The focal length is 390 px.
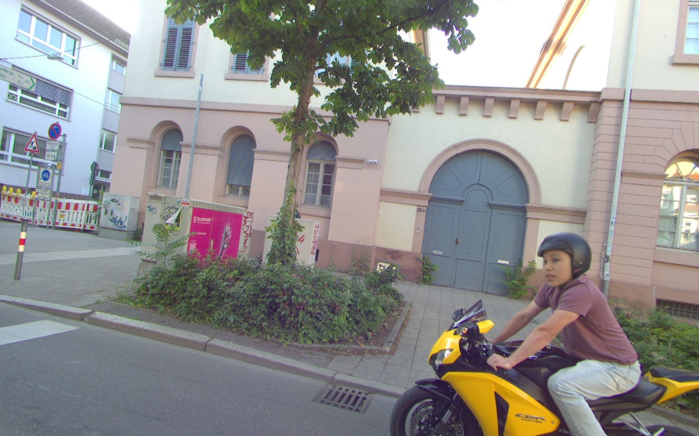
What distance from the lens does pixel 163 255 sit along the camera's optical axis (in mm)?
5220

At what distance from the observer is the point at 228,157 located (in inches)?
501

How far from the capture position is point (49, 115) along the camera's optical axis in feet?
72.0

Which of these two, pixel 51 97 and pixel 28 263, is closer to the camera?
pixel 28 263

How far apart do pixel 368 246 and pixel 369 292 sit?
164 inches

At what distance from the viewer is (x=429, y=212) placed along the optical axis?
446 inches

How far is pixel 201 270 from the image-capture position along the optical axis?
5552 mm

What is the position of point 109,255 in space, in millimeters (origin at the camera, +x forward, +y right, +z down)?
(9390, -5776, 871)

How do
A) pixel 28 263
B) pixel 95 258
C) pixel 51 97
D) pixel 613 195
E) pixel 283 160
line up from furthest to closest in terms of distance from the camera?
pixel 51 97, pixel 283 160, pixel 613 195, pixel 95 258, pixel 28 263

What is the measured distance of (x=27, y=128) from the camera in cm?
2095

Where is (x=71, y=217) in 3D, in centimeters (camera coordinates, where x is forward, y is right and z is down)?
(1395, -990, -2)

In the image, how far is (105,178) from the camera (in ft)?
86.3

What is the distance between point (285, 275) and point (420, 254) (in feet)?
22.1

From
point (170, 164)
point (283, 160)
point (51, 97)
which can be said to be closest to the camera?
point (283, 160)

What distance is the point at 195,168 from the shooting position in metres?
12.6

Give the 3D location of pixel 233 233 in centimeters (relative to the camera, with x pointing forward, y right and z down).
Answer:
(757, -226, 29)

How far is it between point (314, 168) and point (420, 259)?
434 centimetres

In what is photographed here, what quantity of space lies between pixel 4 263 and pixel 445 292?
9.37 m

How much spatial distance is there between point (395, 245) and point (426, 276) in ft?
4.01

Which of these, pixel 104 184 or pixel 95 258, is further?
pixel 104 184

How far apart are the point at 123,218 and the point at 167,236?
28.0 feet

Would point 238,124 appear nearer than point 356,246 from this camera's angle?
No

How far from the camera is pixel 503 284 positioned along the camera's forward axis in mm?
10634
